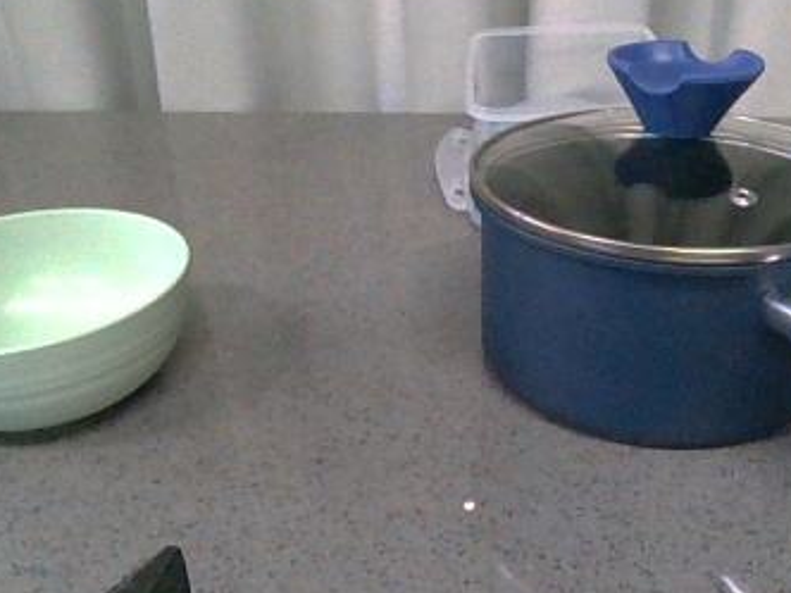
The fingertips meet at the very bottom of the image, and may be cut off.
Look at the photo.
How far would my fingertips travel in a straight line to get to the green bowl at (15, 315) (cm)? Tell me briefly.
My estimate: 41.3 cm.

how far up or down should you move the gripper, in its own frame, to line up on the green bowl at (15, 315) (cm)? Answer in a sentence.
You'd move 13.3 cm down.

